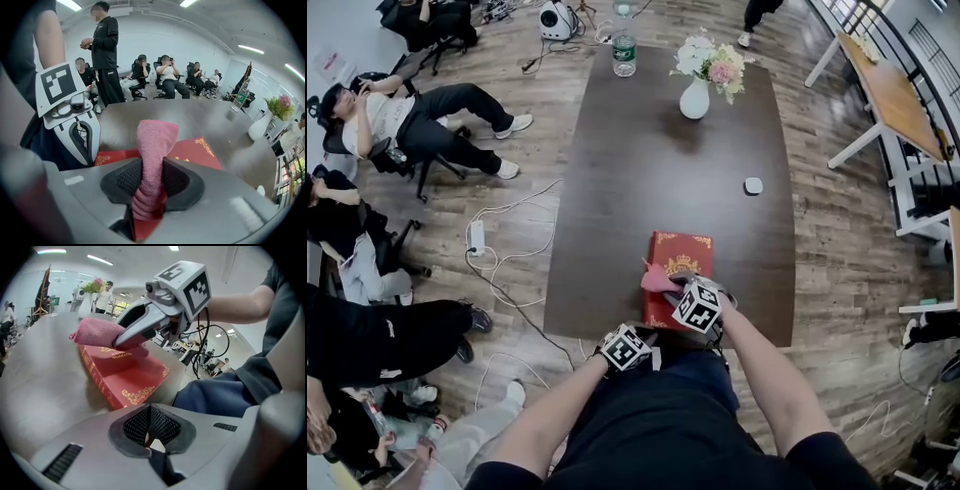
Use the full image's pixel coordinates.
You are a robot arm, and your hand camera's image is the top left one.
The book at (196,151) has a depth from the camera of 0.148 m.
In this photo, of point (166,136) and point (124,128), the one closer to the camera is point (166,136).
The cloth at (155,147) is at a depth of 0.102 m.
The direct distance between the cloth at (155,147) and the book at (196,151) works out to 0.113 m.
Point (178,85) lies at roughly 1.323 m from the camera.
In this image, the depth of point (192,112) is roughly 0.336 m.
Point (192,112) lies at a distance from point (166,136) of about 0.300 m.
